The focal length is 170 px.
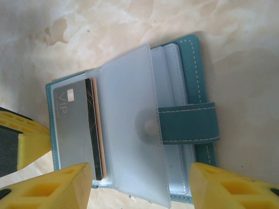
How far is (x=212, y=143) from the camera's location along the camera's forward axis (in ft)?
0.332

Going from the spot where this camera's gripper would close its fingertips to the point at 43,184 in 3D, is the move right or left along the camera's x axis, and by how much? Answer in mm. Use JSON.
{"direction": "left", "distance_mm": 41}

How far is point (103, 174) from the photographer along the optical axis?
14.0cm

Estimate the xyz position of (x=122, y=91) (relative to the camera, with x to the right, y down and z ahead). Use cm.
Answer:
(-1.2, -1.1, 12.1)

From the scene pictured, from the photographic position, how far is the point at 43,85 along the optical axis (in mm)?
197

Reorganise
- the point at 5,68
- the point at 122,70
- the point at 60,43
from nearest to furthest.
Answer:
the point at 122,70 → the point at 60,43 → the point at 5,68

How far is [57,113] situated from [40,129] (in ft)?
0.113

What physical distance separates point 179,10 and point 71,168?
0.372ft

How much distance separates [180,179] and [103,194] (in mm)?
79

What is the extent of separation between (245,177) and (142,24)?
0.114m

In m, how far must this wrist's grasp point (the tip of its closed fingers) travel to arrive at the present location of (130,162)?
0.030

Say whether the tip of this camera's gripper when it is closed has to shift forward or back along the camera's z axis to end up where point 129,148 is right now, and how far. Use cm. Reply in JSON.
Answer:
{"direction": "forward", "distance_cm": 2.9}

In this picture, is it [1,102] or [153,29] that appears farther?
[1,102]

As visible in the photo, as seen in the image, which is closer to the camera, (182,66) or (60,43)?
(182,66)

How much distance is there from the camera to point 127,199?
0.455ft

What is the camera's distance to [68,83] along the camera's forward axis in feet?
0.516

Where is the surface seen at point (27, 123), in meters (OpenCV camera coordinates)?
(-0.120, 0.018, 0.182)

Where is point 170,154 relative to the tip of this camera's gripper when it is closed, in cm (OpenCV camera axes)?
(2.0, -0.4, 1.8)

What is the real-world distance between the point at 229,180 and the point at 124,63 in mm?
90

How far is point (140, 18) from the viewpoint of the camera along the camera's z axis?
126mm

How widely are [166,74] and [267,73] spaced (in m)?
0.055

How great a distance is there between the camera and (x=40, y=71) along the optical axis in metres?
0.198

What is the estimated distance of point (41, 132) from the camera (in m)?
0.176

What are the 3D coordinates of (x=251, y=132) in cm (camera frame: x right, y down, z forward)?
(6.1, 1.4, 9.3)

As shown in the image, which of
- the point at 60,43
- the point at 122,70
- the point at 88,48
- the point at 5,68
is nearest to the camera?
the point at 122,70

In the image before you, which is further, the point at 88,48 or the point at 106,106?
the point at 88,48

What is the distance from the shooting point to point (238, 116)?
0.313 feet
